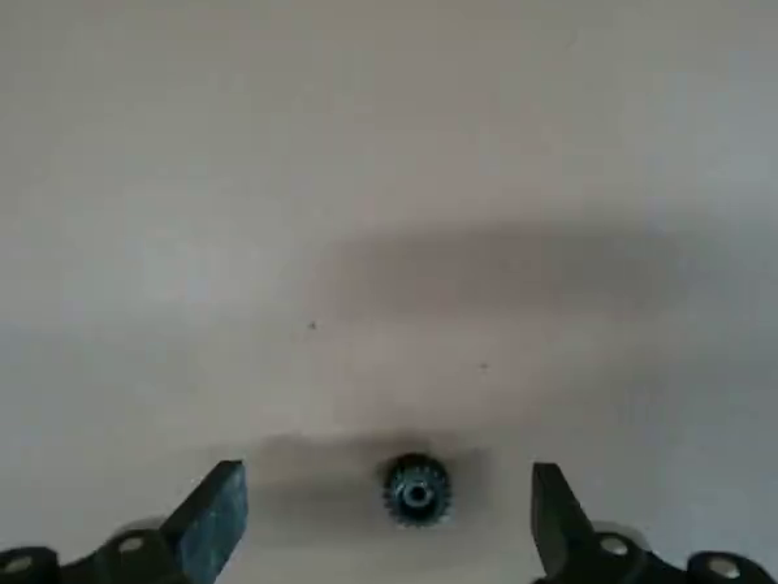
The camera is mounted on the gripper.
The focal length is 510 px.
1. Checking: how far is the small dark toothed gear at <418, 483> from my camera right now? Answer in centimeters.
roughly 16 cm
